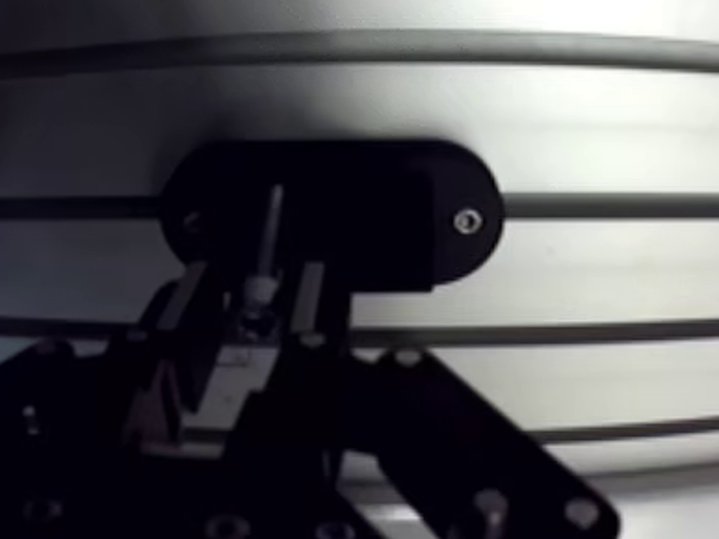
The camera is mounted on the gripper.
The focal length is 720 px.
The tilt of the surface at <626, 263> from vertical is 90°.
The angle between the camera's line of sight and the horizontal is 59°.
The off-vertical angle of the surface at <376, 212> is 53°.
